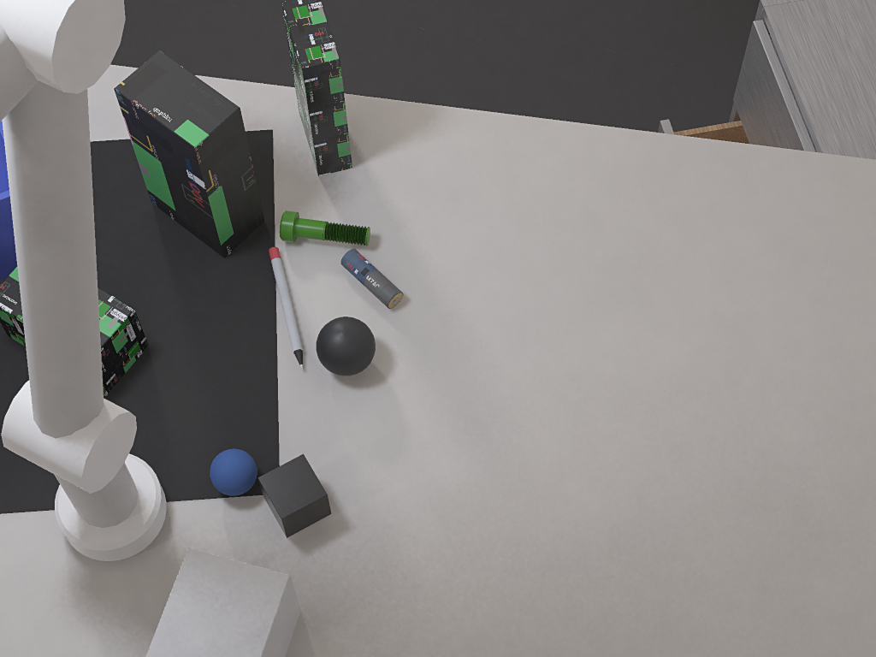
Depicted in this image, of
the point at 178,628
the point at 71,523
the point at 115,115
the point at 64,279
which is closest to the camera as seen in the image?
the point at 64,279

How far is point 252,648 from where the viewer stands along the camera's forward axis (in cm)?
119.9

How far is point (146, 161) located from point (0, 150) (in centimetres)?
21.3

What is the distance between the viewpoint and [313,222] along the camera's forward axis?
1479 millimetres

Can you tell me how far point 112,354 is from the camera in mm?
1385

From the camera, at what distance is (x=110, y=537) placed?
4.292 feet

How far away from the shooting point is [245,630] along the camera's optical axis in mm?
1206

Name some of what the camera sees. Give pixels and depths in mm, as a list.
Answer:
- pen (287, 304): 1450 mm
- box (192, 152): 1337 mm

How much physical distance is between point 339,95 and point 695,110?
4.517ft

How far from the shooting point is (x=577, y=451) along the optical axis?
4.529 ft

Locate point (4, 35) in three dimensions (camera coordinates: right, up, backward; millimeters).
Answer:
(-260, 176, -886)

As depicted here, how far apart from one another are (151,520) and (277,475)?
0.389ft

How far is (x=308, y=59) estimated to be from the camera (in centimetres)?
138.7

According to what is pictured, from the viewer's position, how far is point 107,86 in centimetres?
159.9

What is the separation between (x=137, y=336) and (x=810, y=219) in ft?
2.238

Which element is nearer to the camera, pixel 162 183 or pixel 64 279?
pixel 64 279

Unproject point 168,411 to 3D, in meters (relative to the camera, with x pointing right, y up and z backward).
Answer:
(-0.256, -0.079, -1.406)

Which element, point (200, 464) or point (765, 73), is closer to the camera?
point (200, 464)
